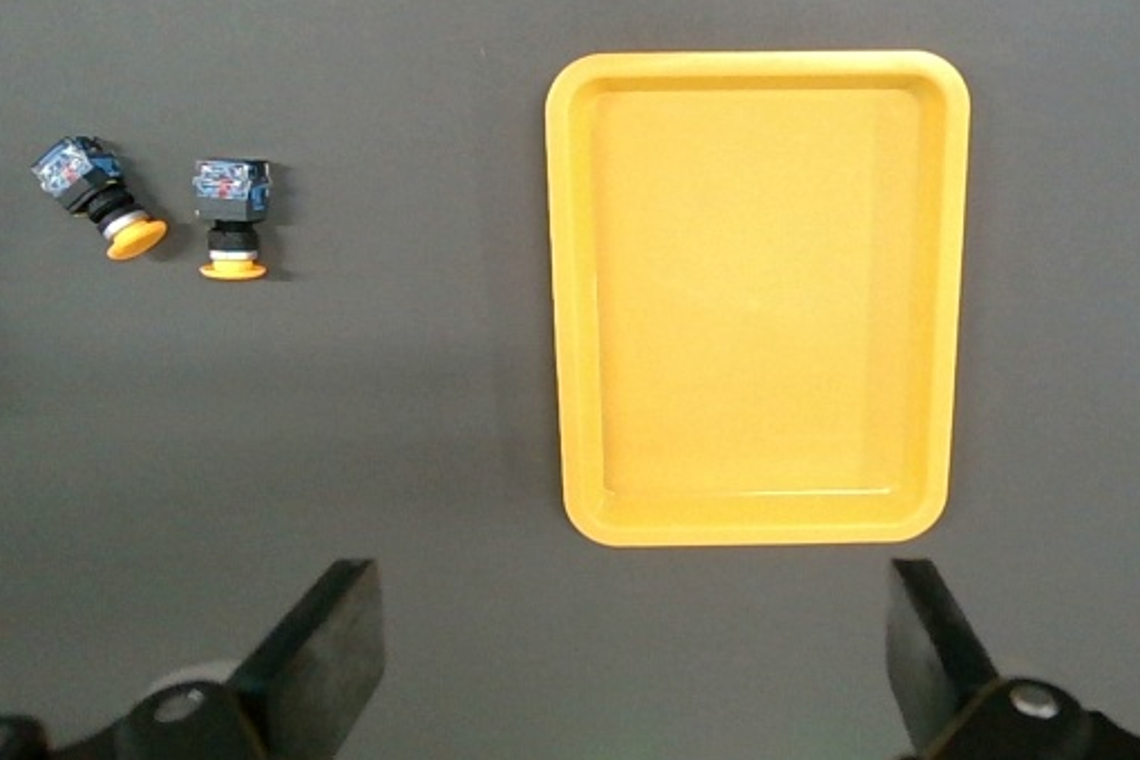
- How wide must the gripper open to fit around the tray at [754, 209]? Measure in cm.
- 26.6 cm
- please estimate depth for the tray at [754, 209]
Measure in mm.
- 580 mm
